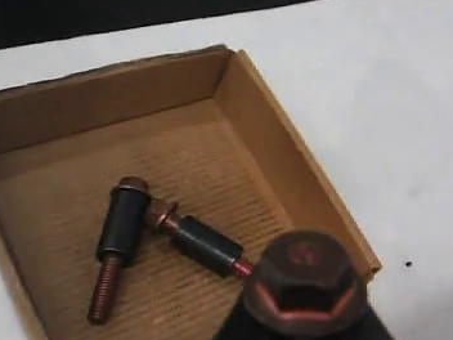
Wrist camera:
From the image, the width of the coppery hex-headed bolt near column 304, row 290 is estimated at 1.7 centimetres.
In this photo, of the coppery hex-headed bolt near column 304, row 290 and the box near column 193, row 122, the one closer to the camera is the coppery hex-headed bolt.
